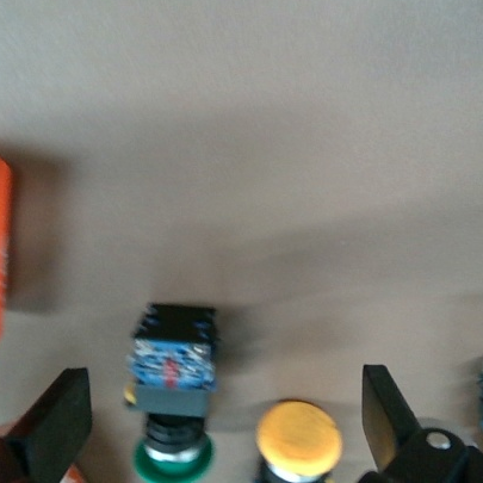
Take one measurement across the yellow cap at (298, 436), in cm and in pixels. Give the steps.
Real span ≈ 3.9 cm
Edges: (260, 421), (340, 454)
Span in pixels = √((340 − 260)² + (454 − 421)²) = 87 px
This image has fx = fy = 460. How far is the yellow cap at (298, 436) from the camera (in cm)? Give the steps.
Depth = focal length × real span ÷ span in pixels = 460 × 3.9 ÷ 87 = 20.6 cm
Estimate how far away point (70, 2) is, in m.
0.17
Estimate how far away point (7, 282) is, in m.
0.22
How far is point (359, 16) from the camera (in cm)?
17.2
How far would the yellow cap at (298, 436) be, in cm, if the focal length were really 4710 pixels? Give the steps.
Depth = focal length × real span ÷ span in pixels = 4710 × 3.9 ÷ 87 = 211.1 cm
